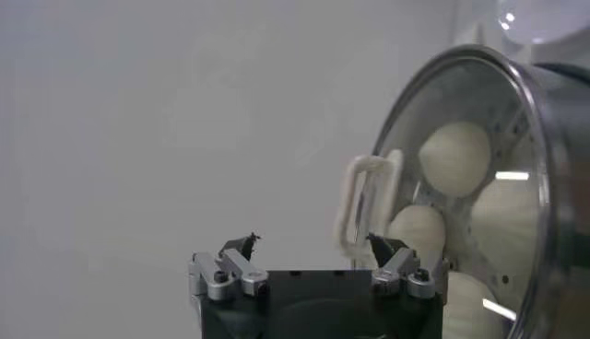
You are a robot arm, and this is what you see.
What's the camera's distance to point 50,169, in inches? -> 21.4 inches
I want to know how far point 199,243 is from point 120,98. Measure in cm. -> 32.0 centimeters
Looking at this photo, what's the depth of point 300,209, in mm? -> 608 millimeters
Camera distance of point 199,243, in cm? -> 56.8 centimeters
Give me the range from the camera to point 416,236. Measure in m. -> 0.333 meters
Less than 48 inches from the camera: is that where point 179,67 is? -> yes
